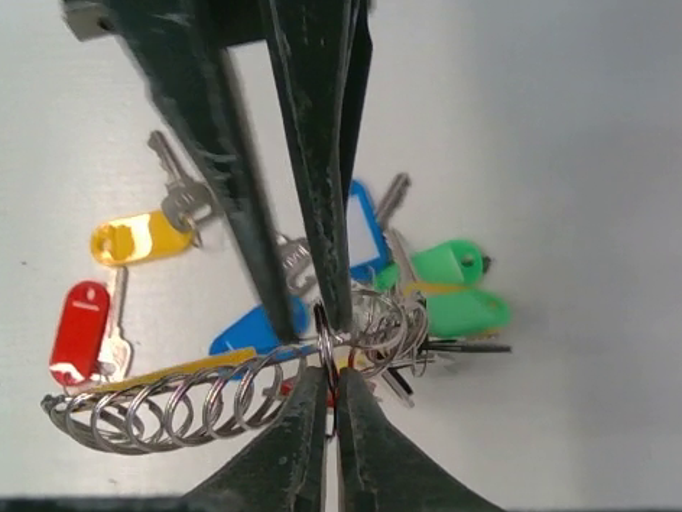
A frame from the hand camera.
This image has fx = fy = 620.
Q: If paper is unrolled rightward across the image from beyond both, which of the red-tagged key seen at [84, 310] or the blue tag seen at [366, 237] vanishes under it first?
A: the red-tagged key
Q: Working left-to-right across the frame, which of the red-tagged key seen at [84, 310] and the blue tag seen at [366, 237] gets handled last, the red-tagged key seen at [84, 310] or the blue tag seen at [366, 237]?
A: the blue tag
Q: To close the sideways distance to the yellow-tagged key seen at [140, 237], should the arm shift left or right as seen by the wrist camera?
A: left
